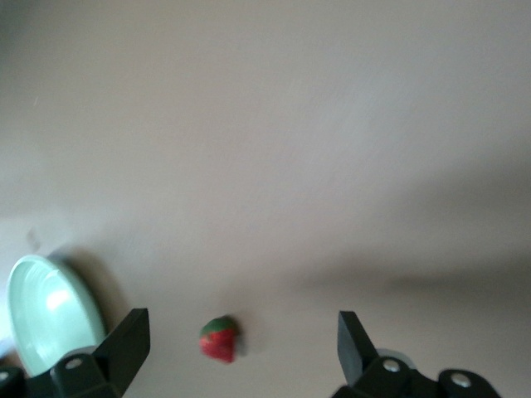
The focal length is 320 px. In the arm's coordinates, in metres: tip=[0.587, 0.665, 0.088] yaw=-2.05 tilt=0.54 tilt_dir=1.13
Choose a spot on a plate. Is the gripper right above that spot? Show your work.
Plate: at (56, 319)
Going straight down, the gripper lands at: (315, 263)
Error right in the image ≈ -0.380 m
Error up in the image ≈ -0.141 m
Image right, in the arm's axes = (cos(yaw), sin(yaw)) = (cos(-2.05), sin(-2.05)) = (-0.461, -0.887)
Image up, in the arm's axes = (-sin(yaw), cos(yaw)) = (0.887, -0.461)
Move = error right × image right + error up × image up = -0.380 × (-0.461, -0.887) + (-0.141) × (0.887, -0.461) = (0.050, 0.402) m
Target = tip + move = (0.587, 0.665) + (0.050, 0.402) = (0.637, 1.067) m
Length of the move = √(0.050² + 0.402²) = 0.405 m
Lined up (within 0.02 m)? 0.405 ≥ 0.02, so no
